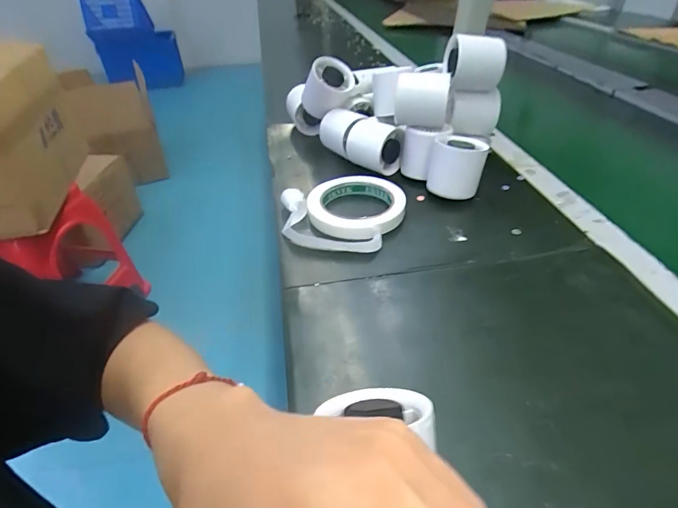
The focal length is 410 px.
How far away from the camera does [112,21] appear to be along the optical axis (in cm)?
230.9

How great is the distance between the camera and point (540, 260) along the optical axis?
36.7cm

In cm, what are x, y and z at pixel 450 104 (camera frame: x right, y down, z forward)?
(13.6, -18.2, 49.5)

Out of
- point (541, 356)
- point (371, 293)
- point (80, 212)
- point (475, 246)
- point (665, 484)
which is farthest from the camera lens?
point (80, 212)

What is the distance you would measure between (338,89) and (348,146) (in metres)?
0.08

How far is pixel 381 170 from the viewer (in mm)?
499

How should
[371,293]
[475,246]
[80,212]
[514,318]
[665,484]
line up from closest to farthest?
[665,484] → [514,318] → [371,293] → [475,246] → [80,212]

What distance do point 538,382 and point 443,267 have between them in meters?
0.13

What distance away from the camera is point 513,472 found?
0.23 m

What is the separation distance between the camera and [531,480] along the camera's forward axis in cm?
22.5

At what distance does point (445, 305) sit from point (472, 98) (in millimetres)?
288

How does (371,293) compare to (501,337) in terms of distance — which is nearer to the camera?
(501,337)

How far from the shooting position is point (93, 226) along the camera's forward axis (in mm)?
1144

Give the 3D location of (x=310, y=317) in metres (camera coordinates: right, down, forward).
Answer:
(-0.023, 0.052, 0.331)

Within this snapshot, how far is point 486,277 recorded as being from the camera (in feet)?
1.17

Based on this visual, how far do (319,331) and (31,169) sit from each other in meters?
0.93

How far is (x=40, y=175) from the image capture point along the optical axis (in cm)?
94.7

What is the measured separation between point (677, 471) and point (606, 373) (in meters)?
0.07

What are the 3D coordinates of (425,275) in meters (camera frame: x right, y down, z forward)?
(0.078, 0.020, 0.365)

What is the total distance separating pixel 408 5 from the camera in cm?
157.1

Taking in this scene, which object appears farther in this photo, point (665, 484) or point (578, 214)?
point (578, 214)

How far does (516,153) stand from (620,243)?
0.658 feet

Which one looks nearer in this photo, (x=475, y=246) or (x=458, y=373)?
(x=458, y=373)
